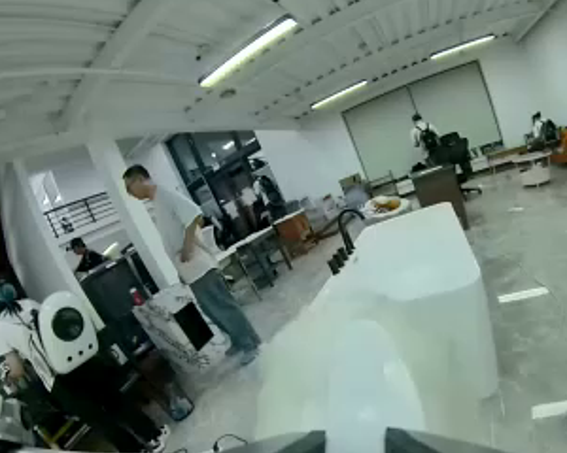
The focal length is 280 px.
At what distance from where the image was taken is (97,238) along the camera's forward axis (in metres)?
7.229

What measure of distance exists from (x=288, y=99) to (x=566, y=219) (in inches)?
200.09

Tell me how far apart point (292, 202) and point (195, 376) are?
496.2 cm

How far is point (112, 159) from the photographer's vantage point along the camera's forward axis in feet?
10.156

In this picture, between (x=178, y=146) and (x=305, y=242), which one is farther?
(x=178, y=146)

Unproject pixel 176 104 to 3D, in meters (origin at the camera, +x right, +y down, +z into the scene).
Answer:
(-1.499, -1.702, 4.012)

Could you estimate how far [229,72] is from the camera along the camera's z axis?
373.8cm

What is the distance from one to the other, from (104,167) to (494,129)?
711.8 centimetres

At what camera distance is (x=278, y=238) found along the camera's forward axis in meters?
4.811

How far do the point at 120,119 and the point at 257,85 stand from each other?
6.939 feet

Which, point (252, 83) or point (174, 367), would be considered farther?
point (252, 83)

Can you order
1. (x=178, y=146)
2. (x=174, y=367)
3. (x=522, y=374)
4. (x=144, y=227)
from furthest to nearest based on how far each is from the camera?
(x=178, y=146) > (x=144, y=227) > (x=174, y=367) > (x=522, y=374)

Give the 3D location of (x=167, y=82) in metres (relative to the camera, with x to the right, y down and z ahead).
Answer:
(-1.347, -1.657, 3.240)

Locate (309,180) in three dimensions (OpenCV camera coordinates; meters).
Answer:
(0.568, -1.076, 6.704)

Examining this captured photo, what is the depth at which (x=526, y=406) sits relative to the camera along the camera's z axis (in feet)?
2.213

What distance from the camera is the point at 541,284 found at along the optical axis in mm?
1287

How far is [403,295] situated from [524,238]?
75.87 inches

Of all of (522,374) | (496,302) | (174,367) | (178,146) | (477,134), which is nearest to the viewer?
(522,374)

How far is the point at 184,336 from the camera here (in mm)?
2521

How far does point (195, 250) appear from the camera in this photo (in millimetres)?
2230

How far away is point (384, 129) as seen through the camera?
6.228 meters

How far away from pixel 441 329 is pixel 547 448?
1.908 ft
